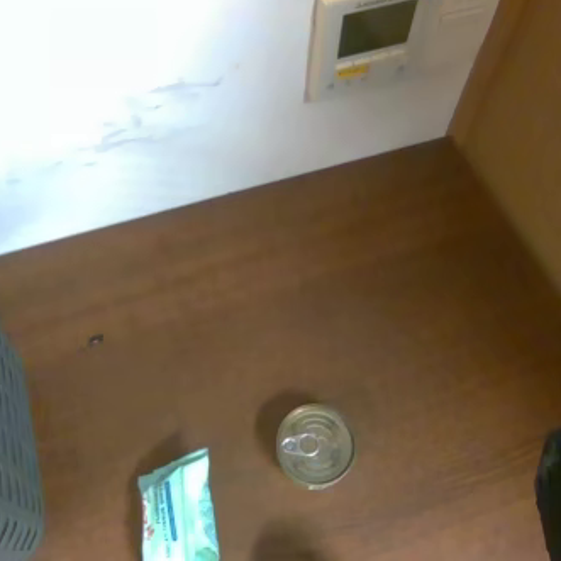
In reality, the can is 73 mm wide.
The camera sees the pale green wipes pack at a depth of 485 mm.
